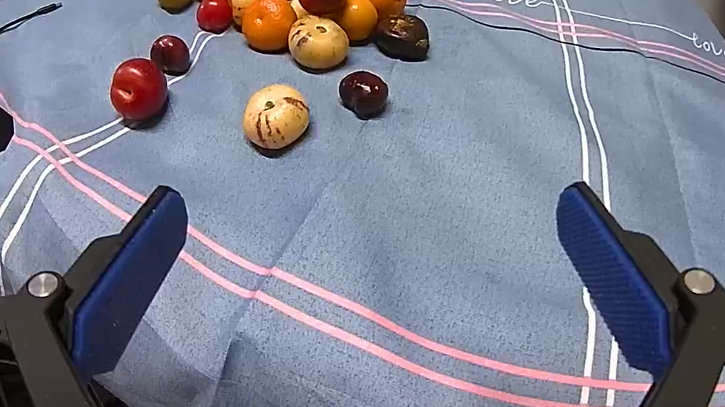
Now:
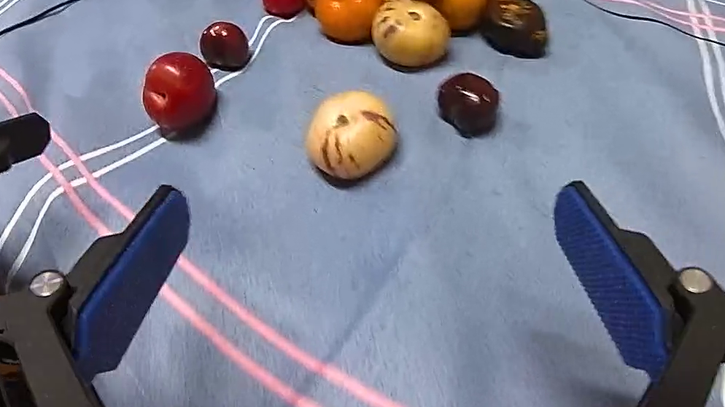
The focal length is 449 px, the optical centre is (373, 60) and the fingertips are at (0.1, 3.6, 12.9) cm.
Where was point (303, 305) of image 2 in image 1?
[251, 233]
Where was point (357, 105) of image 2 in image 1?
[281, 94]
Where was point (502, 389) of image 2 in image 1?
[400, 281]
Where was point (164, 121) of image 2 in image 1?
[129, 113]
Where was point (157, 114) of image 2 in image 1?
[123, 108]
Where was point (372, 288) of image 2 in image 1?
[299, 219]
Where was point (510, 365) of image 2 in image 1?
[404, 266]
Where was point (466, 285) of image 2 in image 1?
[368, 215]
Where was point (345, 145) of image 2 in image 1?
[273, 122]
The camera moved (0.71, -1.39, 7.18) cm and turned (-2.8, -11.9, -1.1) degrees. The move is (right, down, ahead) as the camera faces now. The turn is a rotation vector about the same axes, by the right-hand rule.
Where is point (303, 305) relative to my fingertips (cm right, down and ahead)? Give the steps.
Same point in image 1: (251, 233)
Lens distortion: too large to triangulate
Depth: about 14.1 cm
Right of the camera: about -2.5 cm
Down from the camera: about 8.7 cm
From the fingertips = (right, down, depth) - fingertips = (-2.5, 8.7, 14.1) - (0.1, 3.6, 12.9) = (-2.6, 5.1, 1.2) cm
Between the fingers? no
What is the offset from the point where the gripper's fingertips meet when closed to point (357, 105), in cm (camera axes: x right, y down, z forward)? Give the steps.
Same point in image 1: (281, 94)
Lens distortion: small
Without the rotation = (281, 94) rotated by (2.8, 11.9, 1.1) degrees = (375, 71)
Disparity in y = 71 - 105 = -34 px
Pixels from centre = 71 - 60 = 11 px
Depth = (focal length * move down - pixels from centre * move ahead) / disparity = (449 * (-1.39) - 11 * 7.18) / (-34) = (-624.11 - 78.98) / (-34) = -703.09 / (-34) = 20.7 cm
Right of the camera = (x - centre x) * depth / focal length = (357 - 373) * 20.7 / 449 = -0.7 cm
Down from the camera = (y - centre y) * depth / focal length = (105 - 60) * 20.7 / 449 = 2.1 cm
From the fingertips = (right, down, depth) - fingertips = (-0.7, 2.1, 20.7) - (0.1, 3.6, 12.9) = (-0.8, -1.5, 7.8) cm
Between the fingers? no
